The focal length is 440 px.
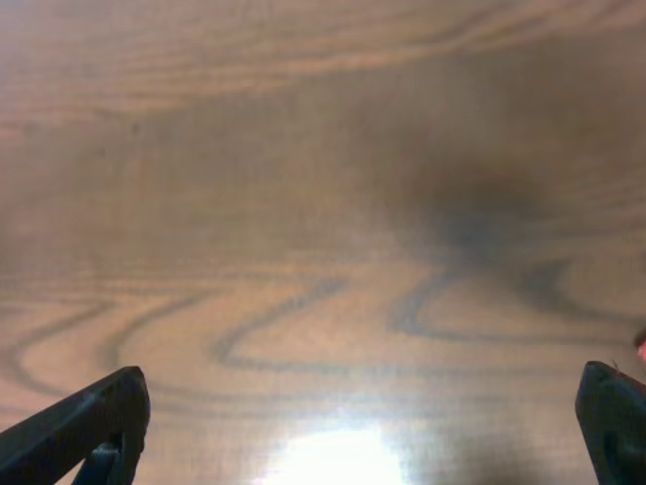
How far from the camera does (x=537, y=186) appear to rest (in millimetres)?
304

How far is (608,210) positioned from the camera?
0.938ft

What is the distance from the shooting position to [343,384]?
305 millimetres

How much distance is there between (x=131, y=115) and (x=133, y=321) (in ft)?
0.632

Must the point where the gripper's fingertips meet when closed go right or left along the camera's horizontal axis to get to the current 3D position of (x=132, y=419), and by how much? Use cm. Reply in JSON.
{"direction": "left", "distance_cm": 4.7}

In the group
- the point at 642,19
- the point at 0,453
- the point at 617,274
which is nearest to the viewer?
the point at 0,453

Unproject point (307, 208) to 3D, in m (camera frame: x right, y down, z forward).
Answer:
(-0.011, -0.027, 0.348)

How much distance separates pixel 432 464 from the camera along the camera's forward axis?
0.907ft

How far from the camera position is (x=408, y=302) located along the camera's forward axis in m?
0.308

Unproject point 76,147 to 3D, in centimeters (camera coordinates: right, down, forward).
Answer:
(-23.0, -8.9, 42.7)

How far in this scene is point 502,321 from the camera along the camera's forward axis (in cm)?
28.7

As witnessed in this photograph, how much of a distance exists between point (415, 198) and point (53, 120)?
14.26 inches

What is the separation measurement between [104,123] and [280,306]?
254 millimetres

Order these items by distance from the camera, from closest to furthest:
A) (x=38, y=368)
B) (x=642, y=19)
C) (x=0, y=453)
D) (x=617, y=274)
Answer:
1. (x=0, y=453)
2. (x=617, y=274)
3. (x=642, y=19)
4. (x=38, y=368)

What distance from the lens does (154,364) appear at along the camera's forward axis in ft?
1.141

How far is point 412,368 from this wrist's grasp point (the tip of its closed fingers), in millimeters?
214

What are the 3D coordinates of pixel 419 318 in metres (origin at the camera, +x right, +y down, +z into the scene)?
(0.068, 0.053, 0.303)

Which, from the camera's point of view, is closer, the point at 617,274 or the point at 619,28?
the point at 617,274

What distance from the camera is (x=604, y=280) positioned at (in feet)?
0.903

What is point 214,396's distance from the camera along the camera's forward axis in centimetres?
32.8

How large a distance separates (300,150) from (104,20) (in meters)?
0.275

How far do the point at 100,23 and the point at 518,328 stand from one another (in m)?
0.492

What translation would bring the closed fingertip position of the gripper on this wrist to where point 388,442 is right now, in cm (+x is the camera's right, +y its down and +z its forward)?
(3.6, 9.8, 19.3)

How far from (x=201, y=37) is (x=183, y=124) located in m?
0.093

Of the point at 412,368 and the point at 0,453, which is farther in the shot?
the point at 412,368

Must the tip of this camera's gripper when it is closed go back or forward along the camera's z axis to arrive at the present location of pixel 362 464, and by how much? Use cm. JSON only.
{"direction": "forward", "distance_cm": 19.3}
